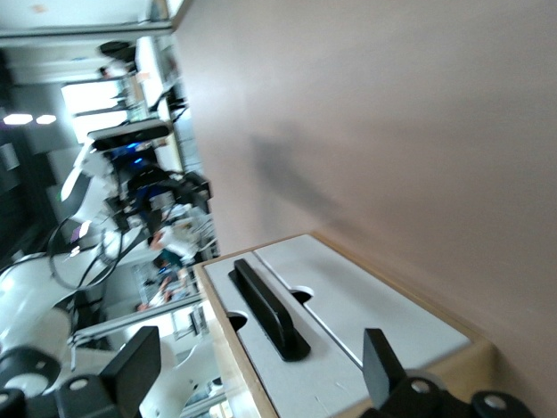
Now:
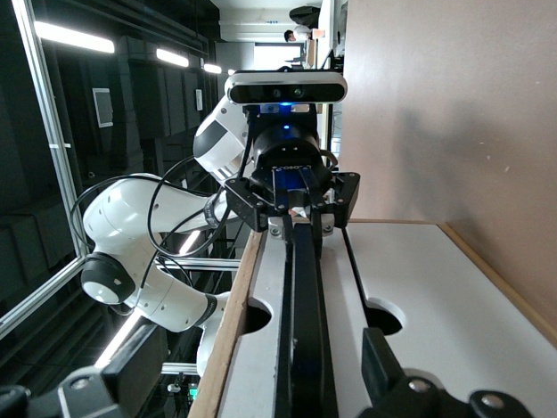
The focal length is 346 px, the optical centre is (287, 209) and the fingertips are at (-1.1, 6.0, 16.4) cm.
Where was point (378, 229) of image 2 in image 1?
[275, 247]
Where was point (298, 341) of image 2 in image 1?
[277, 312]
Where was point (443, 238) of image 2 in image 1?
[315, 241]
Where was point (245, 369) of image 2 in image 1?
[251, 341]
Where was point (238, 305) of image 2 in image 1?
[224, 317]
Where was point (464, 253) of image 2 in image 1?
[329, 246]
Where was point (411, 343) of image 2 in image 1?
[319, 301]
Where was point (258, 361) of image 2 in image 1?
[255, 336]
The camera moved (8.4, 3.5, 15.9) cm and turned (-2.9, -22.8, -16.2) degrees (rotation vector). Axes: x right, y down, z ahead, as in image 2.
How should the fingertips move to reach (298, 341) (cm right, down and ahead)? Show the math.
In image 1: (277, 312)
Lens distortion: small
With the camera's turn undone = (277, 312) rotated by (2.9, 22.8, 16.2) degrees = (390, 311)
Disparity in x = 390 - 298 = 92 px
Pixels from centre = 390 - 287 = 103 px
Depth = (focal length × move right - pixels from centre × move ahead) / disparity = (346 × 8.4 - 103 × 15.9) / 92 = (2906.4 - 1637.7) / 92 = 1268.7 / 92 = 13.8 cm
Right of the camera = (x - centre x) × depth / focal length = (298 - 287) × 13.8 / 346 = 0.4 cm
Down from the camera = (y - centre y) × depth / focal length = (341 - 209) × 13.8 / 346 = 5.3 cm
Offset = (right, down, depth) - fingertips = (0.4, 5.3, 13.8) - (-1.1, 6.0, 16.4) = (1.5, -0.7, -2.6) cm
Between the fingers? maybe
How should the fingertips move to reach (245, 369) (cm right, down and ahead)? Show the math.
In image 1: (251, 341)
Lens distortion: small
With the camera's turn undone = (251, 341) rotated by (2.9, 22.8, 16.2) degrees = (355, 328)
Disparity in x = 355 - 245 = 110 px
Pixels from centre = 355 - 287 = 68 px
Depth = (focal length × move right - pixels from centre × move ahead) / disparity = (346 × 8.4 - 68 × 15.9) / 110 = (2906.4 - 1081.2) / 110 = 1825.2 / 110 = 16.6 cm
Right of the camera = (x - centre x) × depth / focal length = (245 - 287) × 16.6 / 346 = -2.0 cm
Down from the camera = (y - centre y) × depth / focal length = (369 - 209) × 16.6 / 346 = 7.7 cm
Offset = (right, down, depth) - fingertips = (-2.0, 7.7, 16.6) - (-1.1, 6.0, 16.4) = (-0.9, 1.7, 0.2) cm
Between the fingers? maybe
